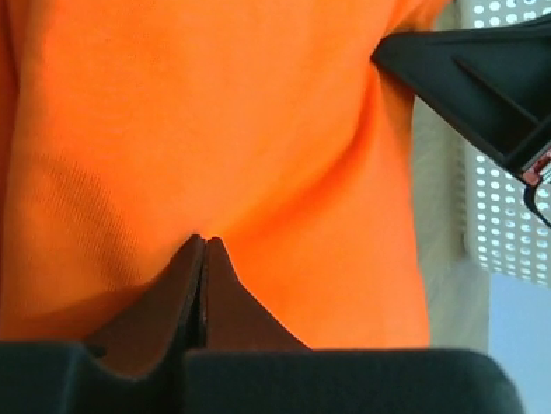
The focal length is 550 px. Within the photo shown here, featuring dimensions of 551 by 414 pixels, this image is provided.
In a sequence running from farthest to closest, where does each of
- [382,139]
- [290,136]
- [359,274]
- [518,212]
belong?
[518,212] → [382,139] → [359,274] → [290,136]

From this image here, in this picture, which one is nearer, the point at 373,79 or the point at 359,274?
the point at 359,274

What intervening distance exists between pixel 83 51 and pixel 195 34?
3.3 cm

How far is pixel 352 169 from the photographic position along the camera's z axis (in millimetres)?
223

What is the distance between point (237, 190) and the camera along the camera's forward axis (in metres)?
0.162

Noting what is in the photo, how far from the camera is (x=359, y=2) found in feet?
0.686

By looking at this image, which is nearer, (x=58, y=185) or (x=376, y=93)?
(x=58, y=185)

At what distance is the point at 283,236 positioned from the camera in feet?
0.610

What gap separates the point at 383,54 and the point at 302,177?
0.326ft

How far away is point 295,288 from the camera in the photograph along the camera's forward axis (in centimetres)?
18.5

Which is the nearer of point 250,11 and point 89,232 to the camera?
point 89,232

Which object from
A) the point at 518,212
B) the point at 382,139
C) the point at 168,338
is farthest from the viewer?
the point at 518,212

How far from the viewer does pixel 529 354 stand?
71.5 centimetres

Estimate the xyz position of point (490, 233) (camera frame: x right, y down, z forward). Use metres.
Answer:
(0.187, 0.023, 0.499)

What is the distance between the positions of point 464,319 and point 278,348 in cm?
53.3

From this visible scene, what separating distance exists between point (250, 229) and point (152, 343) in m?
0.099

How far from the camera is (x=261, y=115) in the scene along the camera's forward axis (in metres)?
0.166

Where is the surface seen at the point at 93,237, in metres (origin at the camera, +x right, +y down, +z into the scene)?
(-0.038, 0.006, 0.111)

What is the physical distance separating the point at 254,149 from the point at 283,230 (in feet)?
0.112

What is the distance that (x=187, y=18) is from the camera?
12.6 cm

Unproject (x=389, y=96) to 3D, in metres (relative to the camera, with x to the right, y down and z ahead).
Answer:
(0.055, -0.054, 0.271)

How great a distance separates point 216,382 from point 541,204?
0.477 metres

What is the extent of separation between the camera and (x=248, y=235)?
0.175 metres
